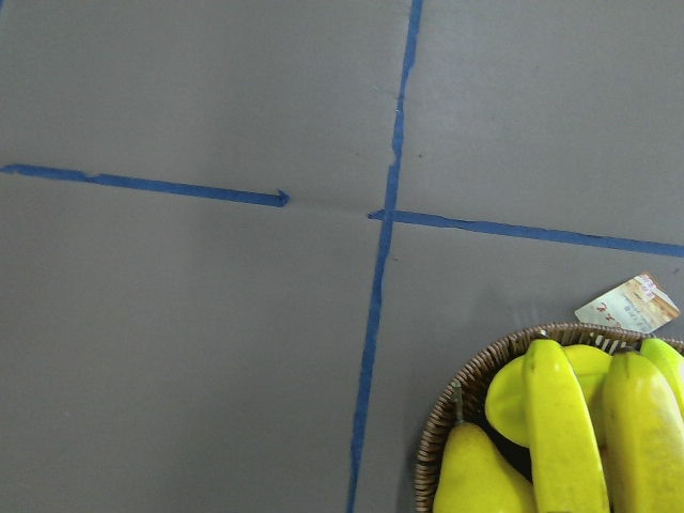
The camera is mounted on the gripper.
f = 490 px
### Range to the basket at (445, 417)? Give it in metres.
About 0.352 metres

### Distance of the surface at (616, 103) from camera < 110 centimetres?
Yes

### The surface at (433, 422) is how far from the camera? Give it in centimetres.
About 34.8 centimetres

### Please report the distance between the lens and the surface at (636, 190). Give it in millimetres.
About 424 millimetres

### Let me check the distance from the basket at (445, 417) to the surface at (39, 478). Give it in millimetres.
About 318 millimetres

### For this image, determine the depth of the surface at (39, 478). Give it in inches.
About 15.2 inches

